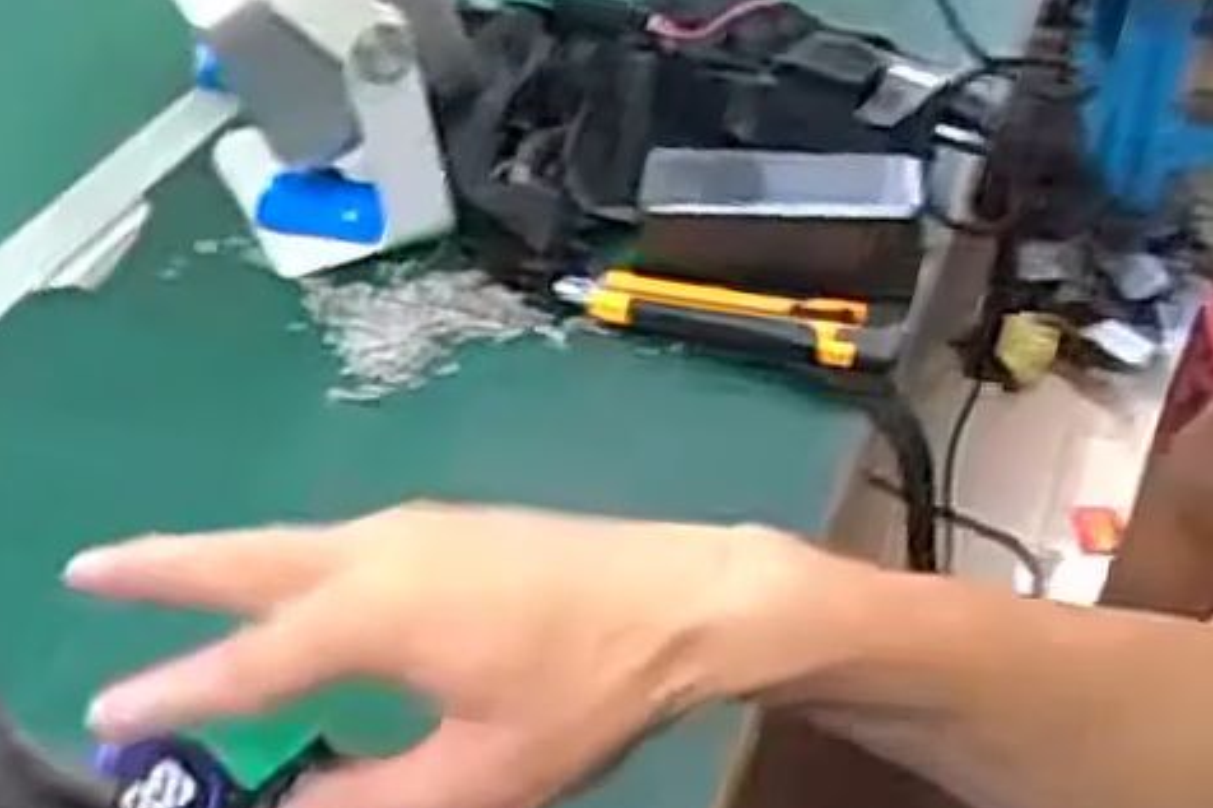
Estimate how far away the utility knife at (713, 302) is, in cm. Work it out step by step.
Edge pixels: (554, 293), (860, 335)
Real size parallel to the image plane ≈ 14.0 cm
Apparent size = sqrt((860 - 554)^2 + (335 - 293)^2) = 309 px
Focal length ≈ 1690 px
Depth = focal length * real size / apparent size = 1690 * 14.0 / 309 = 76.6 cm
